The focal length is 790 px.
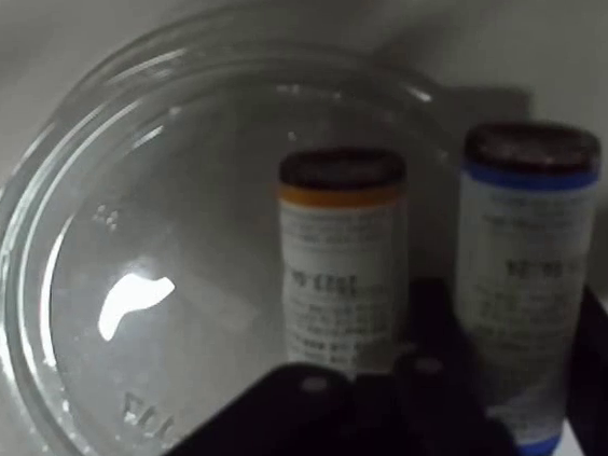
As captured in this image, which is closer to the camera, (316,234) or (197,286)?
(316,234)

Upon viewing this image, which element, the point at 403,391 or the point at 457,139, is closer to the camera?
the point at 403,391

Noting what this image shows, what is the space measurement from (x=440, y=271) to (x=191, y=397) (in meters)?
0.062

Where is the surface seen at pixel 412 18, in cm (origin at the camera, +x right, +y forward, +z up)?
(2.2, 15.7, 4.1)

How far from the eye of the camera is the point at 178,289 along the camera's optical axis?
6.72 inches

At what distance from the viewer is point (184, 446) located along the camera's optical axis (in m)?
0.106

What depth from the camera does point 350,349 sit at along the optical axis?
0.146 metres

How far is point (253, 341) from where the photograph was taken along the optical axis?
0.175 m

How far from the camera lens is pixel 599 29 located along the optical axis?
0.518 feet

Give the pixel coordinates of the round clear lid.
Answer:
(13,318)

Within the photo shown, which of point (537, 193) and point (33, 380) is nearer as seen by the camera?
point (537, 193)

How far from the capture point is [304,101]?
0.161 metres

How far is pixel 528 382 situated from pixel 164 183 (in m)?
0.082

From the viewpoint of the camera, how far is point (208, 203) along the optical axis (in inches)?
6.53

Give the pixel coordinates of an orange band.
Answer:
(345, 275)

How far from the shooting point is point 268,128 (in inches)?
6.37

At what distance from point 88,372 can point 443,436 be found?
0.328 ft

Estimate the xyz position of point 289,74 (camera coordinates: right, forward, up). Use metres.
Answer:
(-0.003, 0.159, 0.030)

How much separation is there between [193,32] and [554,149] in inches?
2.85
